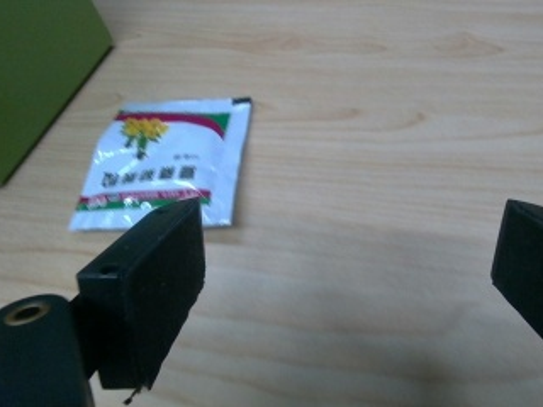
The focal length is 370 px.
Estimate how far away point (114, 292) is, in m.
0.061
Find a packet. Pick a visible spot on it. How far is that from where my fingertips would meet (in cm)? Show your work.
Where the fingertips would meet: pixel (340, 224), depth ~ 11.2 cm
Packet: pixel (168, 153), depth ~ 16.7 cm
Forward = object depth - fingertip depth = 16.7 - 11.2 = 5.5 cm
Right of the fingertips ~ -7.4 cm
Down from the fingertips ~ -2.9 cm
Total distance = sqrt(forward**2 + right**2 + down**2) = sqrt(5.5**2 + (-7.4)**2 + (-2.9)**2) = 9.7 cm
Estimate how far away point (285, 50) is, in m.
0.226
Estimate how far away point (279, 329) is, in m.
0.129
